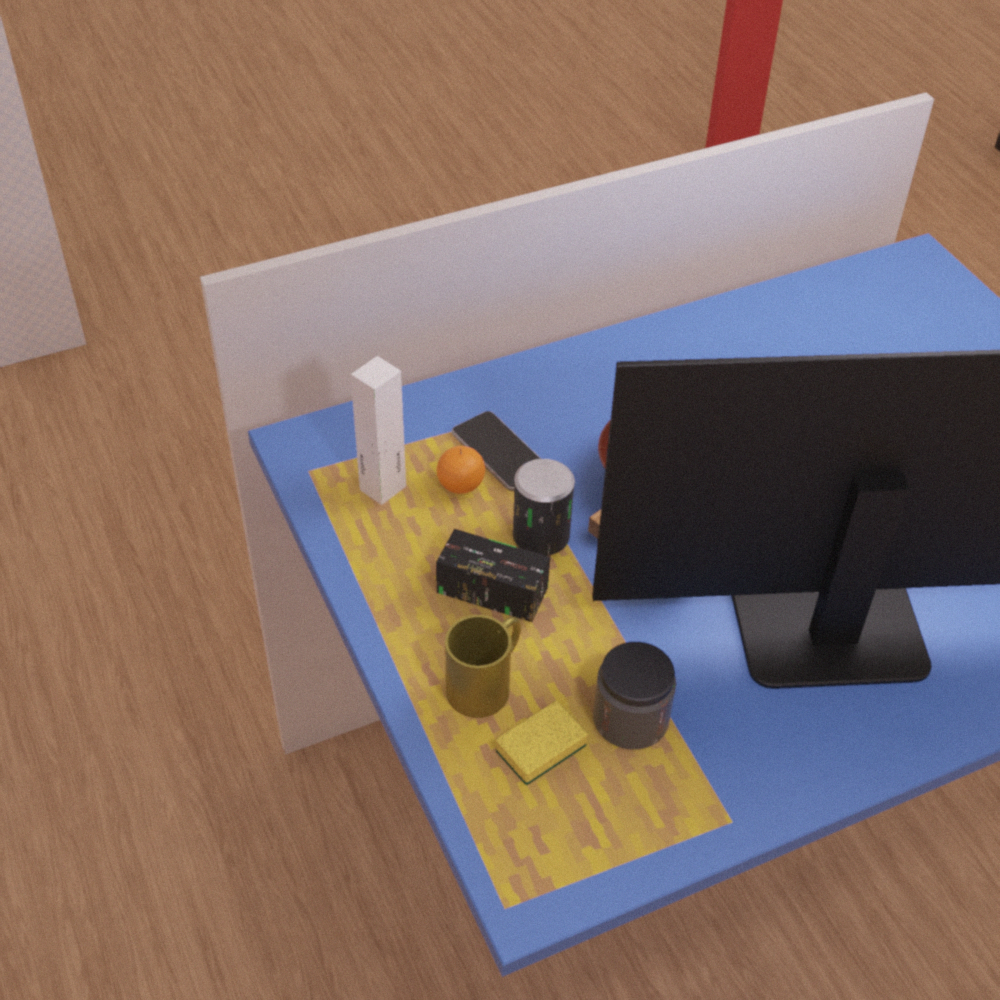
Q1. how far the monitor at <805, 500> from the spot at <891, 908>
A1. 1.2 m

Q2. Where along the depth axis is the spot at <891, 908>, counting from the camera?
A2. 2.5 m

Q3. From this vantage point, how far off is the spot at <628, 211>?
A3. 2.1 m

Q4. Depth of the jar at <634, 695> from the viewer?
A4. 1.5 m

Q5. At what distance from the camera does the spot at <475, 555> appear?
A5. 1.7 m

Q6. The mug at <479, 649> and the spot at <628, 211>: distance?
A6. 0.8 m

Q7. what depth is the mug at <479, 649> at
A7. 1.6 m

